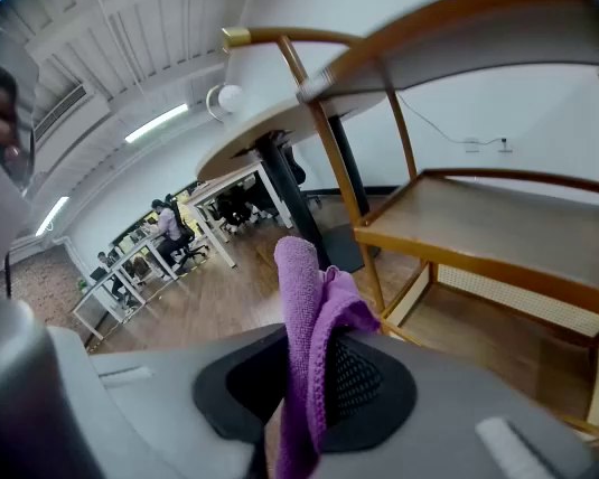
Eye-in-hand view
From the look of it, the spot at (166, 215) is 7 feet from the camera.
From the camera's viewpoint, the closer of the spot at (217, 328) and the spot at (358, 141) is the spot at (217, 328).
The spot at (368, 167) appears at a camera distance of 5 feet.
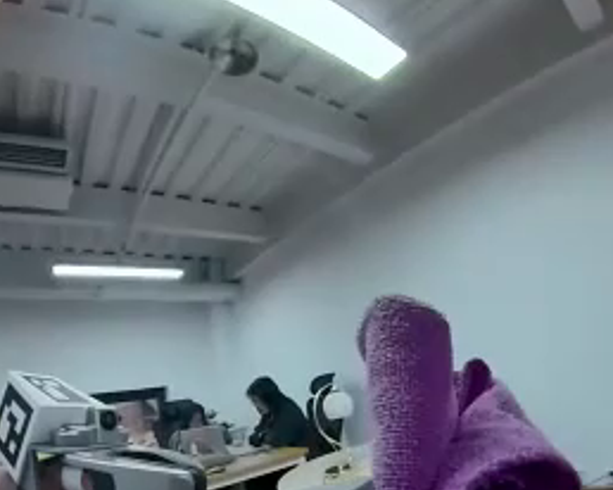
From the look of it, the spot at (200, 357) is 15 feet from the camera.
From the camera's viewpoint, the closer of the spot at (115, 338) and the spot at (381, 129) is the spot at (381, 129).
The spot at (419, 191) appears at a camera distance of 7 feet.
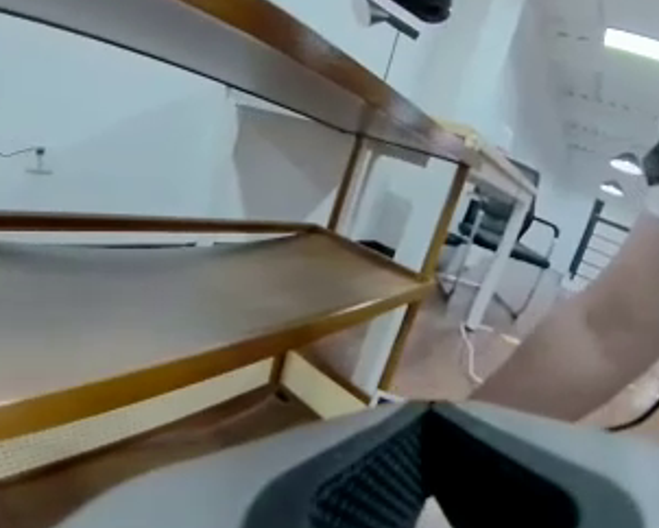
From the look of it, the spot at (627, 84) is 8 feet from the camera.
From the camera's viewpoint, the closer of the spot at (330, 398) and the spot at (217, 114) is the spot at (330, 398).
The spot at (465, 330) appears at a camera distance of 4 feet.
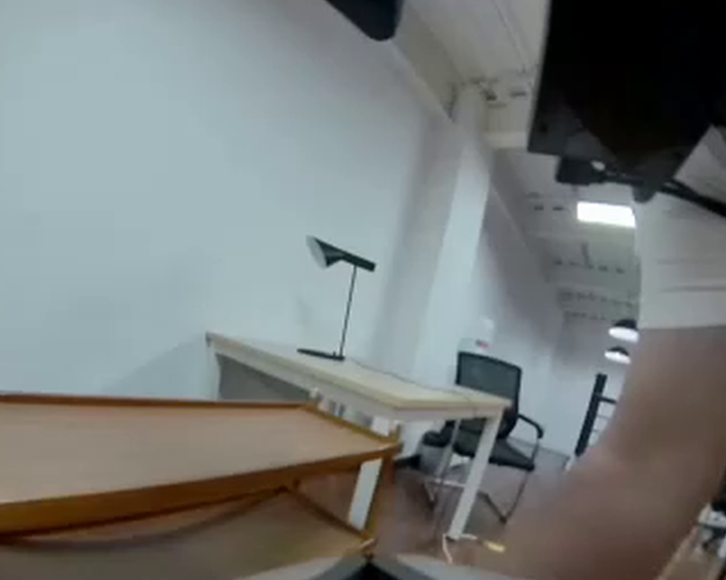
From the look of it, the spot at (81, 332) is 3 feet from the camera.
From the camera's viewpoint, the closer of the spot at (526, 106) and the spot at (83, 206) is the spot at (83, 206).
The spot at (377, 208) appears at a camera distance of 7 feet.
